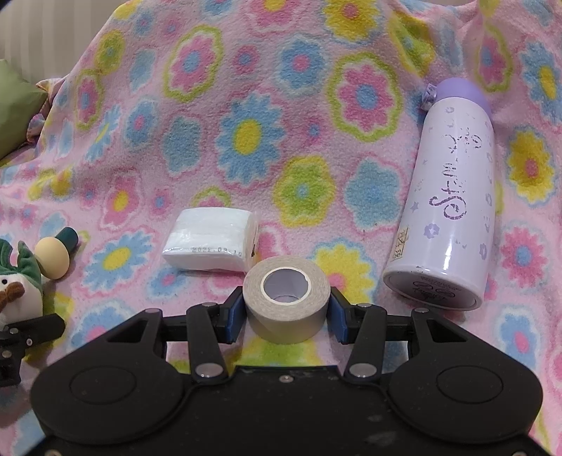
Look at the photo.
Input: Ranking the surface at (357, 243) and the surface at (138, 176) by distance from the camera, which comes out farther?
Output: Given the surface at (357, 243) and the surface at (138, 176), the farther one from the lens is the surface at (138, 176).
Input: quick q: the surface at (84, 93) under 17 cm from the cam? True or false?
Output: False
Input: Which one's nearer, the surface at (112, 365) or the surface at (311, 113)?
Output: Of the two, the surface at (112, 365) and the surface at (311, 113), the one nearest the camera is the surface at (112, 365).
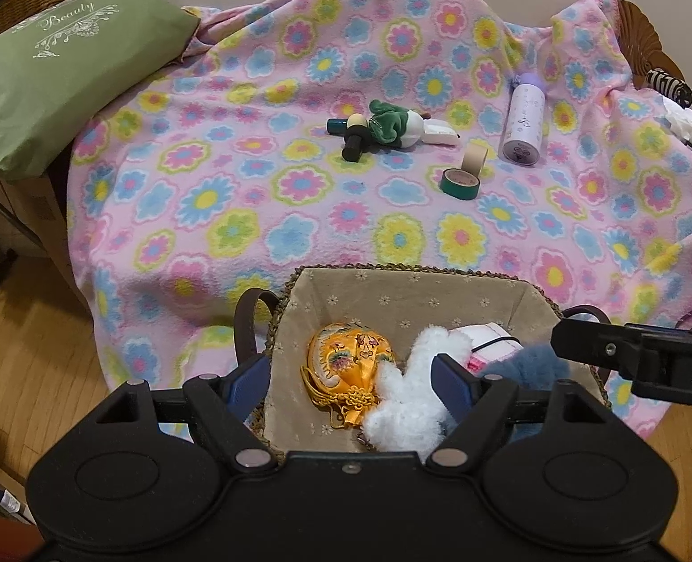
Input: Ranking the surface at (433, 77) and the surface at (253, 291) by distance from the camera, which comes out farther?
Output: Given the surface at (433, 77) and the surface at (253, 291), the farther one from the lens is the surface at (433, 77).
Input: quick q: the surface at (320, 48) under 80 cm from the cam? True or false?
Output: True
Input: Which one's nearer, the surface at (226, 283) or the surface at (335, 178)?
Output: Of the two, the surface at (226, 283) and the surface at (335, 178), the one nearest the camera is the surface at (226, 283).
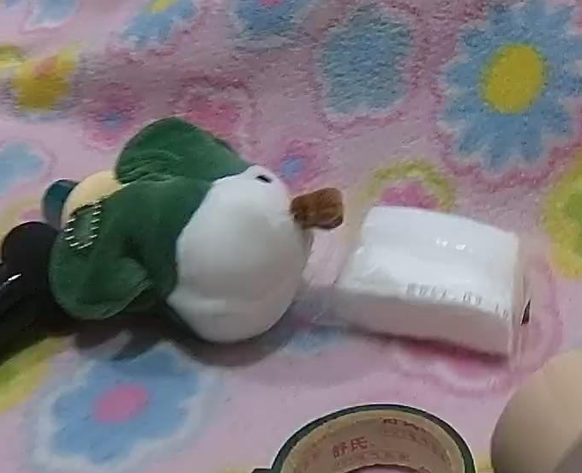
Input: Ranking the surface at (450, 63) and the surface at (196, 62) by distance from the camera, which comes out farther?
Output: Given the surface at (450, 63) and the surface at (196, 62), the farther one from the lens is the surface at (196, 62).
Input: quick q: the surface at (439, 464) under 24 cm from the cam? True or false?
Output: True
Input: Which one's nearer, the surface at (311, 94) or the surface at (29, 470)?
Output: Of the two, the surface at (311, 94) and the surface at (29, 470), the one nearest the camera is the surface at (29, 470).
